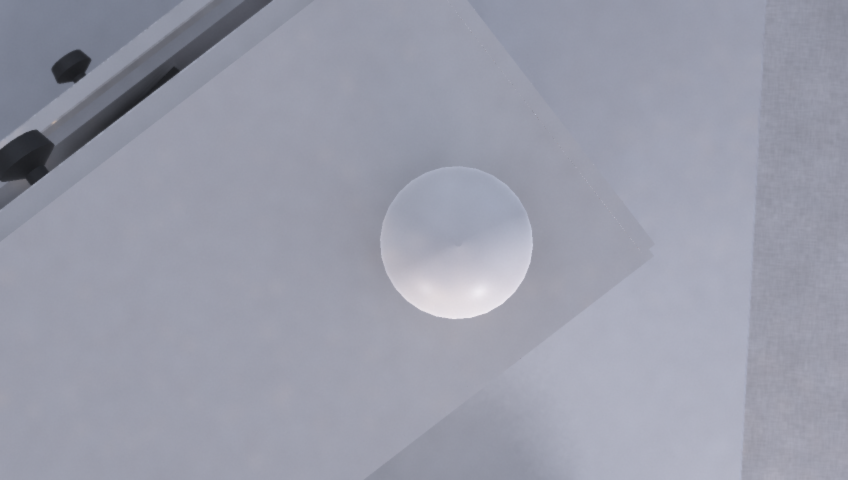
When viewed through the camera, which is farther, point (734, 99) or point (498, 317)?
point (734, 99)

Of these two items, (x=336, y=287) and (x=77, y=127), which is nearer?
(x=336, y=287)

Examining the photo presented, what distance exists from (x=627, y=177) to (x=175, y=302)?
19.33 inches

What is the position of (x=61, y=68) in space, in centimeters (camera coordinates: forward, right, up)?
(87.1, -24.1, 11.4)

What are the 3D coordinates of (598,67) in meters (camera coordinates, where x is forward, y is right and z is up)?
(0.938, 0.125, 0.123)

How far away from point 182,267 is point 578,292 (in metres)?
0.157

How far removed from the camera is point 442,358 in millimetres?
517

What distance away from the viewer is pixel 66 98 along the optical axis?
83.7 centimetres

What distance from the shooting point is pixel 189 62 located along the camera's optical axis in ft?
2.955

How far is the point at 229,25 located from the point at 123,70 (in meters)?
0.085

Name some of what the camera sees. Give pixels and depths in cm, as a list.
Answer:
- ball (456, 242): 46.1 cm

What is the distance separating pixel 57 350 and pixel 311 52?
0.154 metres

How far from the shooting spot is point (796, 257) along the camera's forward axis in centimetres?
169.4

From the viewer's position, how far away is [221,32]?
2.912ft

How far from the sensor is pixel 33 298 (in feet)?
1.698

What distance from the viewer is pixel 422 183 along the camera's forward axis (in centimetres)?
47.6

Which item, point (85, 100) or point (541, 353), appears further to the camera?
point (541, 353)

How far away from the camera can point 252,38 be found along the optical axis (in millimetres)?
526
